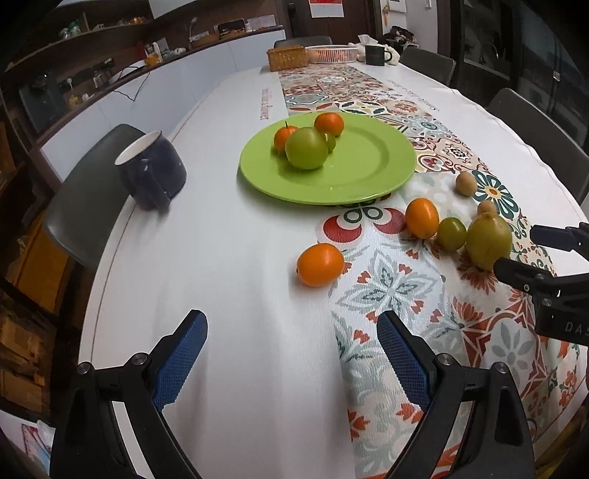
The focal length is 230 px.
What depth does the camera see the green plate at?
Answer:
10 in
Identify the one closer to the camera: the small round orange citrus fruit located at (x=320, y=265) or the dark blue mug.
Answer:
the small round orange citrus fruit
3.5 in of clearance, enough for the small round orange citrus fruit located at (x=320, y=265)?
Answer:
yes
